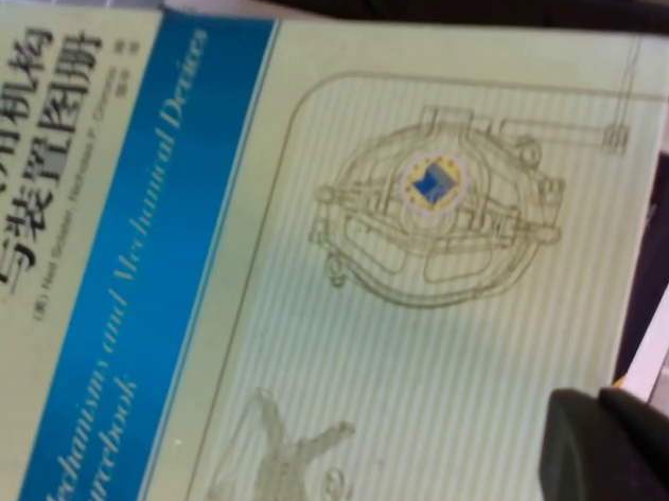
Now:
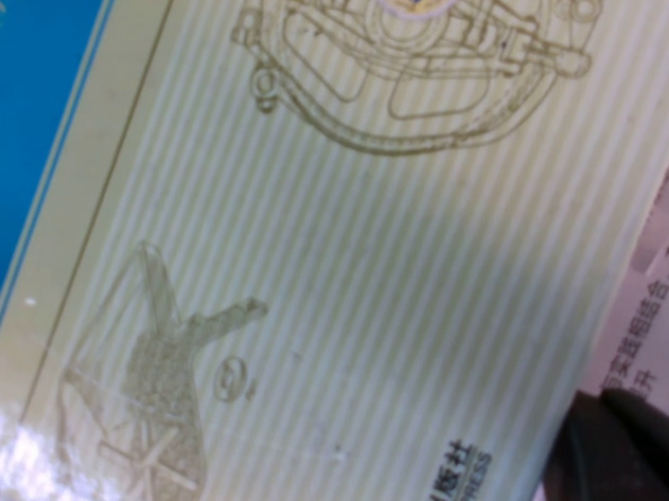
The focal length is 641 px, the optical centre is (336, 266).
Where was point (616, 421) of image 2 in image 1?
on the gripper
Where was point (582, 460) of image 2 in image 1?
on the gripper
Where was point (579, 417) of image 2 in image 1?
on the gripper
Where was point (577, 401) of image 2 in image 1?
on the gripper
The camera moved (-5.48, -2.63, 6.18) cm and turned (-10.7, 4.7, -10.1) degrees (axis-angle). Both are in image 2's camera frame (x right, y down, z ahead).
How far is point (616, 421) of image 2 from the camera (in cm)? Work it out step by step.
In image 1: it moves with the camera, so can't triangulate
Depth ≈ 10.1 cm
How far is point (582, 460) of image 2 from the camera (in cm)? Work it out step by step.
In image 1: it moves with the camera, so can't triangulate
Depth ≈ 9.4 cm
